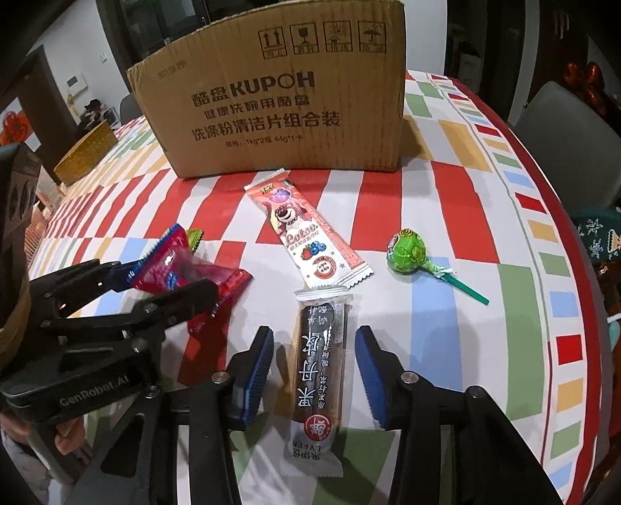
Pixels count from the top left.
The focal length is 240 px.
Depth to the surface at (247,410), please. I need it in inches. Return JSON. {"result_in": 2.6}
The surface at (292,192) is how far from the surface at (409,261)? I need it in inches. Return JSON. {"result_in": 4.1}
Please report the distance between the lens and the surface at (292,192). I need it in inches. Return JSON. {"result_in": 7.1}
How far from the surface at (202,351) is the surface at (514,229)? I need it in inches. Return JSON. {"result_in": 10.2}
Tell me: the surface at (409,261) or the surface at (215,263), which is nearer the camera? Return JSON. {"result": "surface at (409,261)"}
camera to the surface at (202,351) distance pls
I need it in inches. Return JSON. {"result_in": 5.4}
